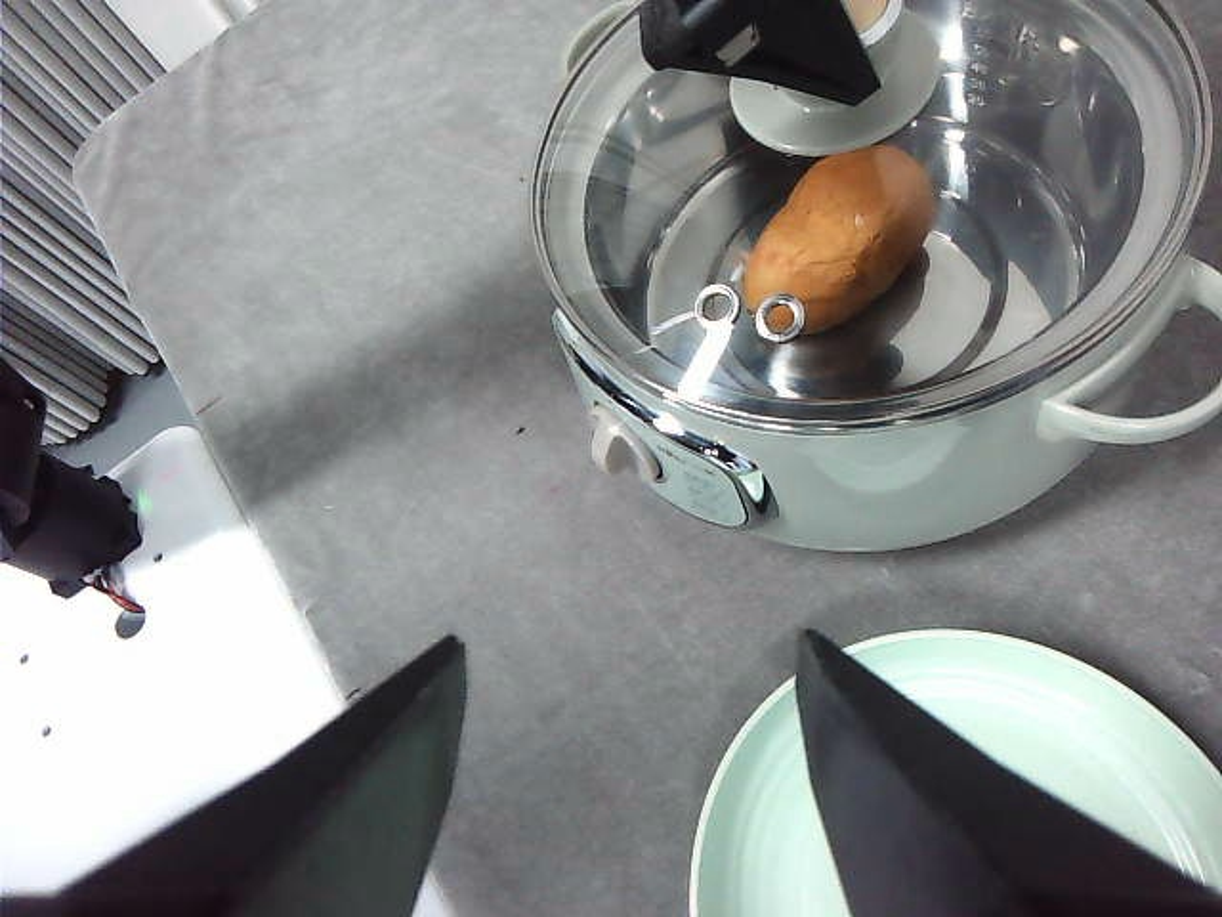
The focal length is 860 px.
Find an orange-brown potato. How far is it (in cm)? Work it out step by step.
Pixel: (841, 234)
Opposite edges: (786, 203), (887, 290)
Span in pixels = √((887 - 786)² + (290 - 203)²) = 133 px
Real span ≈ 5.8 cm
Depth = focal length × real span / span in pixels = 860 × 5.8 / 133 = 37.5 cm
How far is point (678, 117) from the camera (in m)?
0.402
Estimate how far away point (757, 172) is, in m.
0.436
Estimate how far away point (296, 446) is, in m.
0.507
